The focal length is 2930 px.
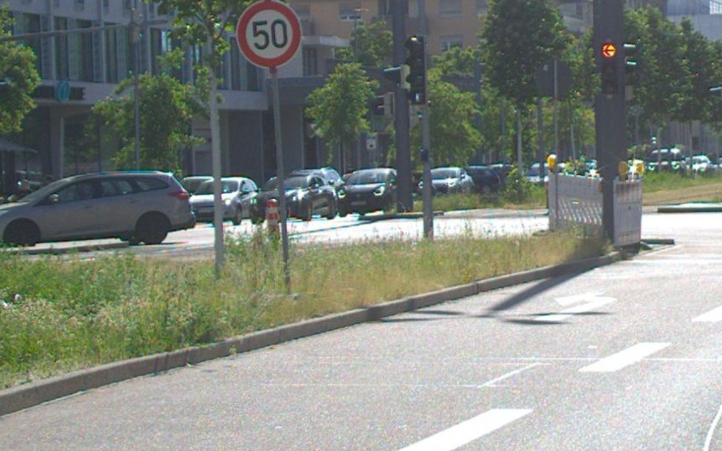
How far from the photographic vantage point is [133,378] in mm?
19225

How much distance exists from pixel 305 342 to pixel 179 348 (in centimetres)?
251

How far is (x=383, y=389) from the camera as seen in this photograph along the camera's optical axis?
61.6ft

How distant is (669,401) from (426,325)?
8.09 m

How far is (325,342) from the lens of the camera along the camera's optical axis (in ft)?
76.9

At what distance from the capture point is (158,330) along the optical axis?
2121cm

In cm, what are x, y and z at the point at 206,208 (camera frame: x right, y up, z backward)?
(-310, 33, -5894)

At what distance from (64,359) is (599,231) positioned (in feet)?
70.0

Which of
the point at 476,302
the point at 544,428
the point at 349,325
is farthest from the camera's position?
the point at 476,302

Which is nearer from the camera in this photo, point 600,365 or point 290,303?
point 600,365

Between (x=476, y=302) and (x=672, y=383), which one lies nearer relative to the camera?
(x=672, y=383)

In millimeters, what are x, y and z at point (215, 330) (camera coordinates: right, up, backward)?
(-1089, -787, -22072)

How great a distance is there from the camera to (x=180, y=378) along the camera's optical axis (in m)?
19.8

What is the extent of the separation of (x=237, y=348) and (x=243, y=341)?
0.46m

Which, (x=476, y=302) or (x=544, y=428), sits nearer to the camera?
(x=544, y=428)

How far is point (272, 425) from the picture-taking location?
53.5ft

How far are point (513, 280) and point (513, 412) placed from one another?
1460 centimetres

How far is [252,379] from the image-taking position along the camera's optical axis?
19710 mm

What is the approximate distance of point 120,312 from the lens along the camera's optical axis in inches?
915

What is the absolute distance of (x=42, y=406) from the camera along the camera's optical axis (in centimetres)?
1720

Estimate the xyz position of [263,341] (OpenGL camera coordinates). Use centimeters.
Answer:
(-74, -87, -2217)

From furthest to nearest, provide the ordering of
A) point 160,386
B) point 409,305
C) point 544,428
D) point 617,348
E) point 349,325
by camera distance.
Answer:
point 409,305, point 349,325, point 617,348, point 160,386, point 544,428

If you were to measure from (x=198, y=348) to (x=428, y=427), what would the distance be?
512 centimetres
